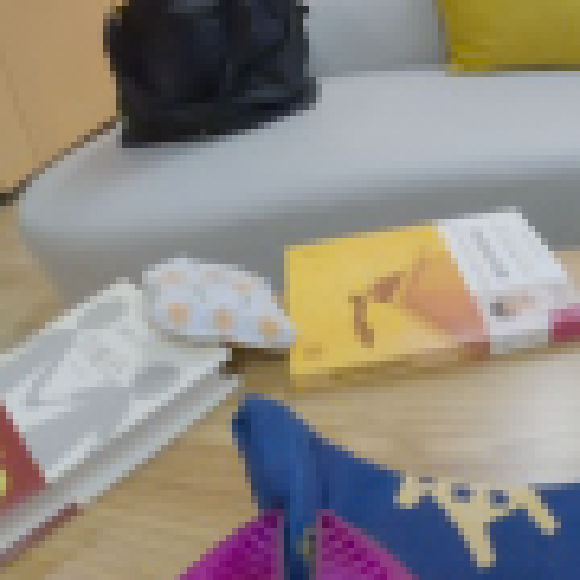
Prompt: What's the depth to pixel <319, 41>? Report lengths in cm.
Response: 119.7 centimetres

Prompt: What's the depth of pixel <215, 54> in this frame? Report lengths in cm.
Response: 87.7 centimetres

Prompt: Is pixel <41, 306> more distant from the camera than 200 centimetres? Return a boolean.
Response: false

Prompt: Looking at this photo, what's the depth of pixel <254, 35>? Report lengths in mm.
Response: 891 millimetres

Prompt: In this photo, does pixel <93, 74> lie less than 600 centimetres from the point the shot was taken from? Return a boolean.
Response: true

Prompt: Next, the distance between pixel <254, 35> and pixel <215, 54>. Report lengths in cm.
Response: 7.6 centimetres

